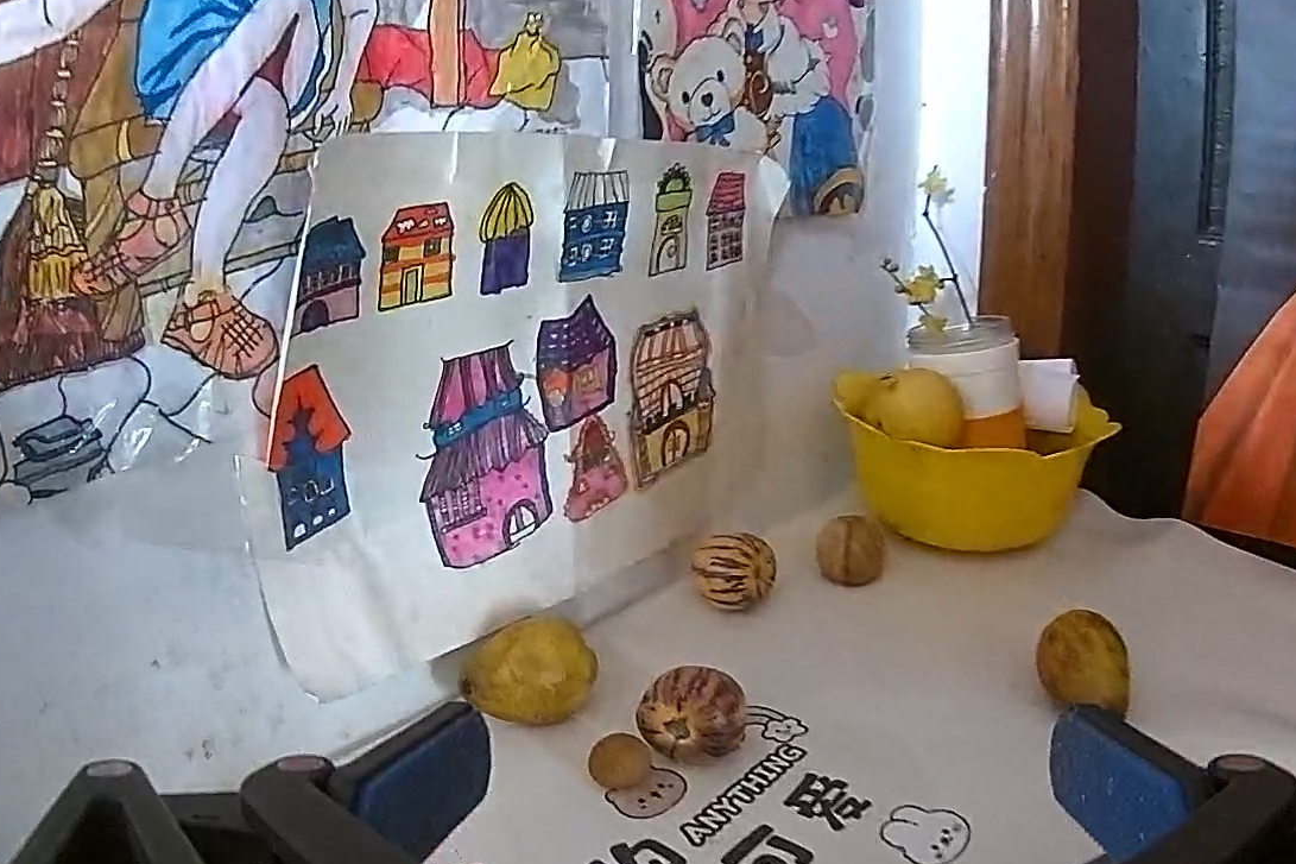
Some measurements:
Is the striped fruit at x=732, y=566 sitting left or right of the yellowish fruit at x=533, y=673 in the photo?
right

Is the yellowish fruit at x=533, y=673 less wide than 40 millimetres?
no

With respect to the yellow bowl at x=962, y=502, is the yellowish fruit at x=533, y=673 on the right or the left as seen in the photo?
left

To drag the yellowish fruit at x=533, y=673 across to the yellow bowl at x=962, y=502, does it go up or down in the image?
up

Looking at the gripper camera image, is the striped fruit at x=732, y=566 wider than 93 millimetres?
no

